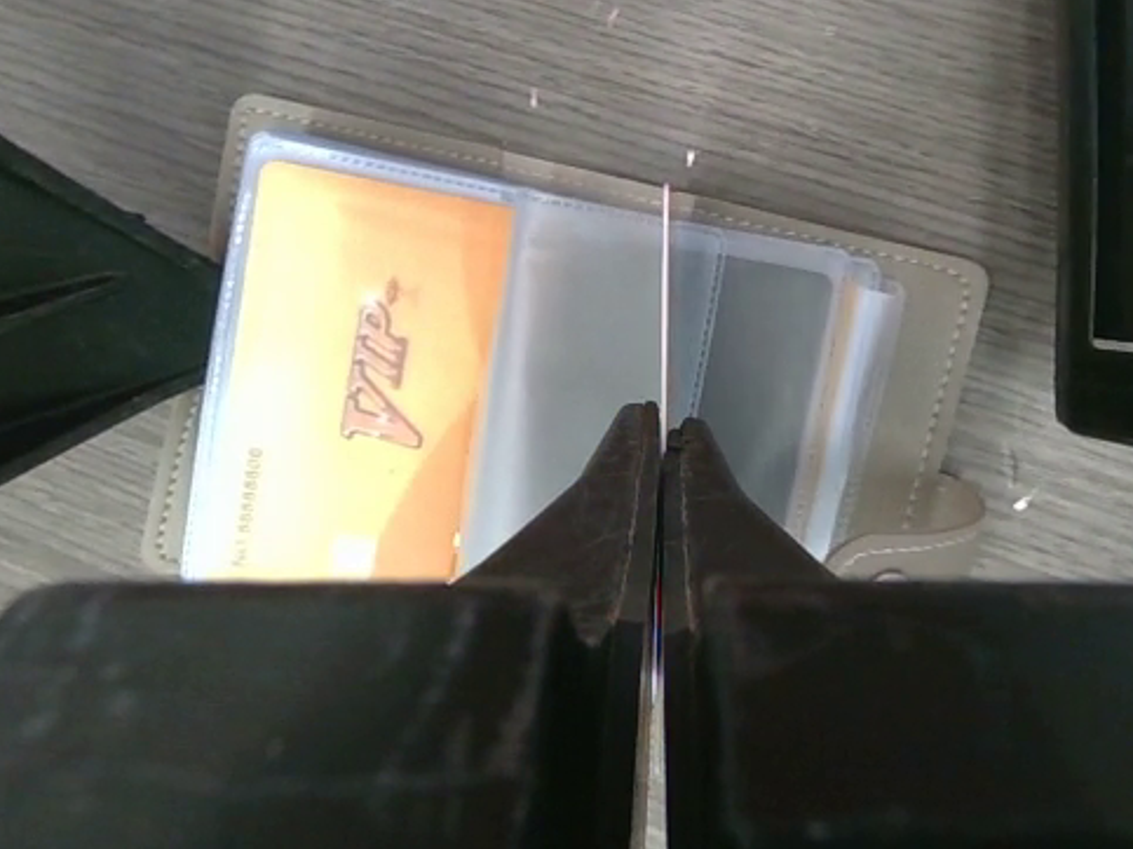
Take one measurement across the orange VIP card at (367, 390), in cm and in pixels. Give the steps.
Actual span: about 5.1 cm
Edge pixels: (229, 367), (477, 409)
Span in the image = sqrt((477 - 229)^2 + (409 - 367)^2) = 252 px
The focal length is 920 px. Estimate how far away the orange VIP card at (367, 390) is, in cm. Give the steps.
Depth = focal length * actual span / span in the image = 920 * 5.1 / 252 = 18.6 cm
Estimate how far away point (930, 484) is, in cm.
18.1
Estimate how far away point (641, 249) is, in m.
0.173
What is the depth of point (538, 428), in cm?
17.7
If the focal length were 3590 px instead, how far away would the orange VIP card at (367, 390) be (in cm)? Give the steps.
Depth = focal length * actual span / span in the image = 3590 * 5.1 / 252 = 72.7 cm
